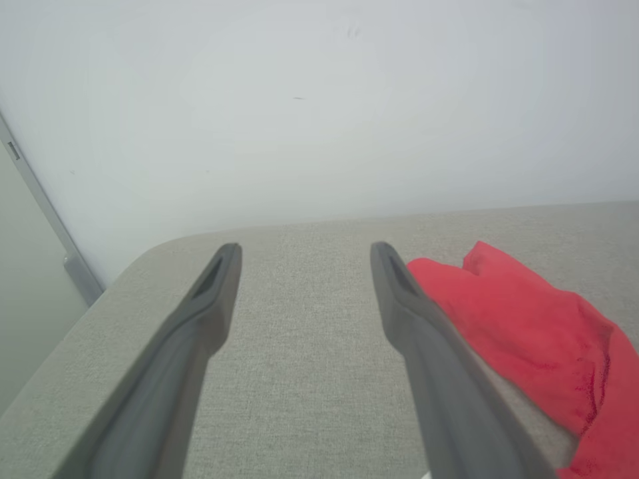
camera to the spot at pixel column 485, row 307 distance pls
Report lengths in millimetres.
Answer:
The spot at pixel column 485, row 307 sits about 267 millimetres away.
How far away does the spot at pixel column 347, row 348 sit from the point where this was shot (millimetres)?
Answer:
About 295 millimetres from the camera.
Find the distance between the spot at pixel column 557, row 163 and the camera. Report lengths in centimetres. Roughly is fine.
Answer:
That's 62 centimetres.
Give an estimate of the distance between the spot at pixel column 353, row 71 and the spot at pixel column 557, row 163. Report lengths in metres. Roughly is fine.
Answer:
It's about 0.43 metres.
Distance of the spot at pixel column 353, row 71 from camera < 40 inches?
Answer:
yes
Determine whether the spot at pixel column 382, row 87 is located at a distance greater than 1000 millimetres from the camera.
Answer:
no
